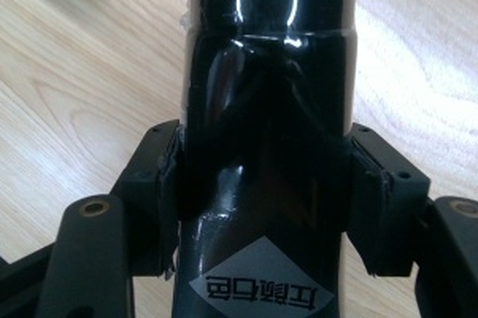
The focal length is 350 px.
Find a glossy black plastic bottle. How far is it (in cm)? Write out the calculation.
Location: (264, 158)
Endpoints: (182, 122), (348, 131)
Span in the image = √((348 - 182)² + (131 - 122)²) = 166 px
Actual span ≈ 3.9 cm
Depth = focal length · actual span / span in the image = 350 · 3.9 / 166 = 8.2 cm
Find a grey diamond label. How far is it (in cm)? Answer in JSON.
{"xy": [258, 285], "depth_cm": 7.8}
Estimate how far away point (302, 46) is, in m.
0.071
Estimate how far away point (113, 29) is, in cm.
18.9
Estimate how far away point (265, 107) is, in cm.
7.3
